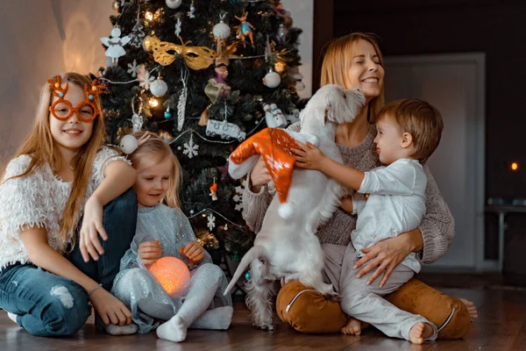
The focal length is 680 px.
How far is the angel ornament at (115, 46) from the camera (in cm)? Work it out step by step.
Endpoints: (106, 57), (128, 35)
Real size ~ 13.8 cm
Size in pixels = sqrt((128 - 106)**2 + (57 - 35)**2) = 31 px
Distance = focal length * real size / size in pixels = 680 * 13.8 / 31 = 302.7 cm
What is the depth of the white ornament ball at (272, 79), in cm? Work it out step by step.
Endpoints: (262, 79), (281, 79)
Real size ~ 8.4 cm
Size in pixels = 281 - 262 = 19 px
Distance = focal length * real size / size in pixels = 680 * 8.4 / 19 = 300.6 cm
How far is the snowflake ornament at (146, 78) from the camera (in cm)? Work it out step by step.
Endpoints: (136, 67), (149, 84)
Real size ~ 10.2 cm
Size in pixels = sqrt((149 - 136)**2 + (84 - 67)**2) = 21 px
Distance = focal length * real size / size in pixels = 680 * 10.2 / 21 = 330.3 cm
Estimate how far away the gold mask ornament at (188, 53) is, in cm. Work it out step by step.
Endpoints: (143, 45), (214, 60)
Real size ~ 33.2 cm
Size in pixels = sqrt((214 - 143)**2 + (60 - 45)**2) = 73 px
Distance = focal length * real size / size in pixels = 680 * 33.2 / 73 = 309.3 cm
